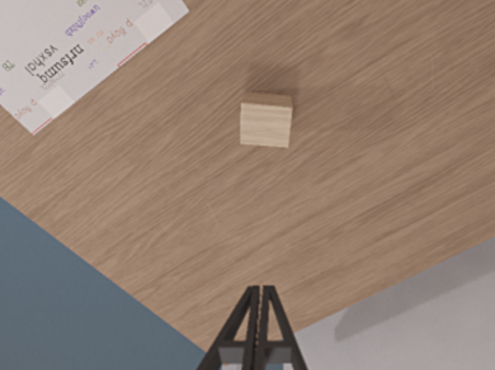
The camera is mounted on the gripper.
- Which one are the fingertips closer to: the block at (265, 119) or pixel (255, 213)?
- The block at (265, 119)
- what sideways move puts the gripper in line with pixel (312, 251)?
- Right by 39 mm
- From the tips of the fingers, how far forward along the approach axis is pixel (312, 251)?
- 266 mm
